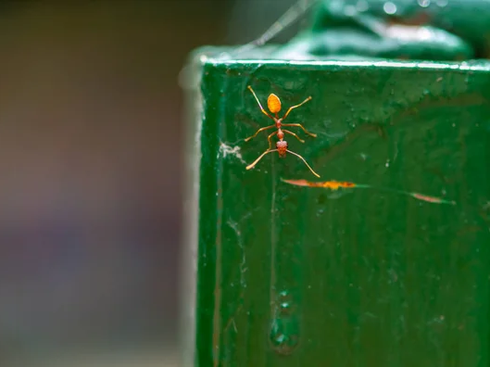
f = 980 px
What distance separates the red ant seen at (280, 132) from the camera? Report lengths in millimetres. approx. 124 millimetres
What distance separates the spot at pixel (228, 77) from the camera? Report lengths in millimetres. approx. 125 millimetres
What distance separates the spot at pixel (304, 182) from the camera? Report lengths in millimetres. approx. 125 millimetres
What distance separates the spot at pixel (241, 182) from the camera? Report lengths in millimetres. approx. 125 millimetres
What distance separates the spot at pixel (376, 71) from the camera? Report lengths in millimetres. approx. 124 millimetres
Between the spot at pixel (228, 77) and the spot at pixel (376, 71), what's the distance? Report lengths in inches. approx. 0.7 inches
